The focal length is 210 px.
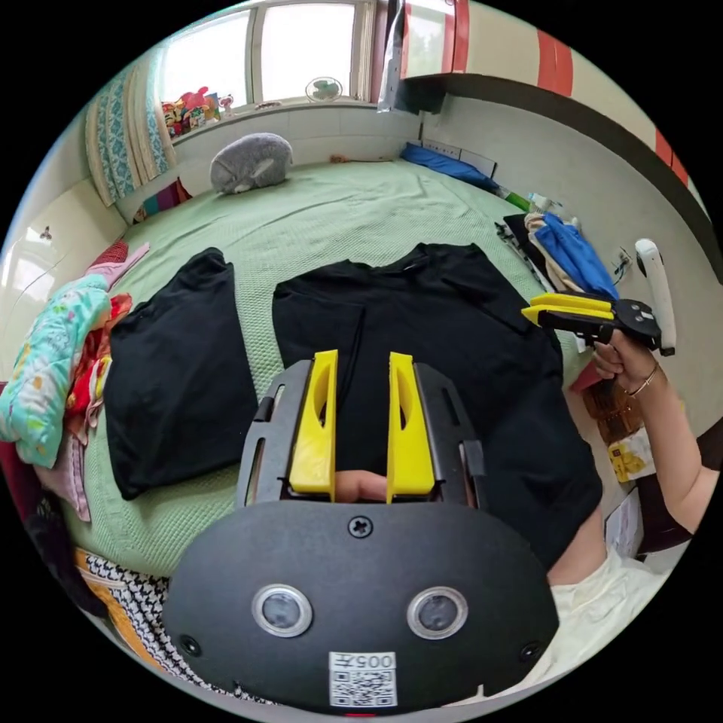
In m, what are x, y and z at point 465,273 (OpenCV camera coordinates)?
(0.215, -0.200, 0.401)

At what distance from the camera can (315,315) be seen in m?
0.336

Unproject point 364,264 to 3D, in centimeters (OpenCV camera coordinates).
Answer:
(-0.2, -20.1, 39.3)

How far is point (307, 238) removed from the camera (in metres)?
0.454

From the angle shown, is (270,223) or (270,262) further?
(270,223)

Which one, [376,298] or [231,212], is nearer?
[376,298]

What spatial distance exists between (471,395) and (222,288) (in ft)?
1.506

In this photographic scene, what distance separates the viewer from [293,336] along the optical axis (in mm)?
313

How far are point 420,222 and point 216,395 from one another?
25.38 inches

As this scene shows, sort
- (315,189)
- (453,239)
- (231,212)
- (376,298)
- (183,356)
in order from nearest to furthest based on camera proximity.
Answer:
(183,356), (376,298), (453,239), (231,212), (315,189)

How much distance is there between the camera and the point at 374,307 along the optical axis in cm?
35.1

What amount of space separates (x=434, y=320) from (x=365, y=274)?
0.153 metres

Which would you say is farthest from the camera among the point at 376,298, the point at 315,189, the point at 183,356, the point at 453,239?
the point at 315,189

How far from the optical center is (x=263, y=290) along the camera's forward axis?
0.361 metres

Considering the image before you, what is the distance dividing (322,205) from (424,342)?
610 millimetres

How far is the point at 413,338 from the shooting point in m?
0.327

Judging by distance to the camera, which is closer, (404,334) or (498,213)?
(404,334)

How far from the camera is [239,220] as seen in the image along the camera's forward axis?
0.545m

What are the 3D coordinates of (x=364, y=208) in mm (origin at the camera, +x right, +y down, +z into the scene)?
(-3, -491, 557)

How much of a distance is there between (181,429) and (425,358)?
1.181 ft

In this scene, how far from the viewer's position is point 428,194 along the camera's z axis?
68.1cm

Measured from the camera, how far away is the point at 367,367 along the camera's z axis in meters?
0.302

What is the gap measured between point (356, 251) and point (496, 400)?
0.406 m
